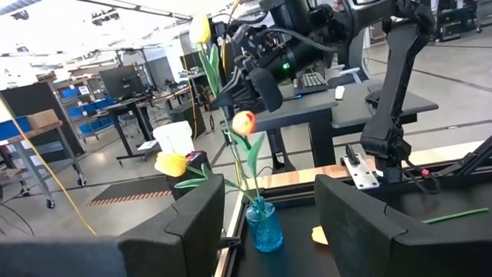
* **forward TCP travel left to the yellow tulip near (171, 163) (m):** 0.224
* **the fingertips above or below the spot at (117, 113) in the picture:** below
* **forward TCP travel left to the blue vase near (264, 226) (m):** 0.312
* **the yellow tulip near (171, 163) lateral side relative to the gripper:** left
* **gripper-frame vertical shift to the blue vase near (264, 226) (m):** down 0.275
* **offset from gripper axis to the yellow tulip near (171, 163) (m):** left 0.121; down 0.095
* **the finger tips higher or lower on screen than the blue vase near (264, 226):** higher
